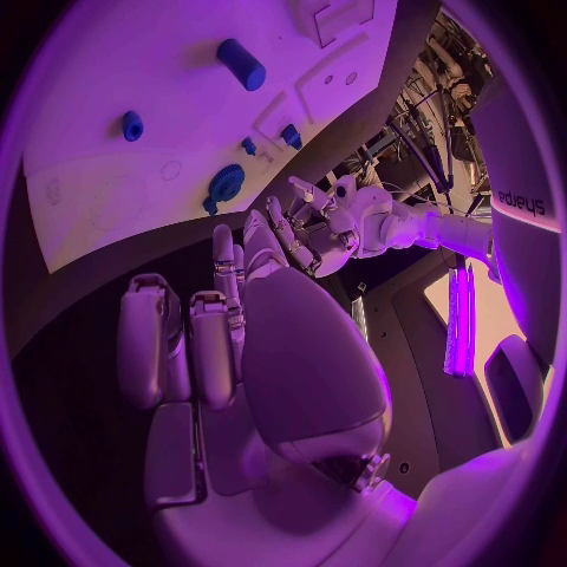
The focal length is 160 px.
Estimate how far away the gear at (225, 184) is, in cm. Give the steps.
True size ~ 5.8 cm
Edges: (211, 199), (241, 169)
Size in the image = sqrt((241 - 211)**2 + (199 - 169)**2) = 42 px
Depth = focal length * true size / size in the image = 160 * 5.8 / 42 = 22.1 cm
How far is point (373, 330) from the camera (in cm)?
211.4
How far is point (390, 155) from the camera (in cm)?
111.6
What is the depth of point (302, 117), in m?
0.190
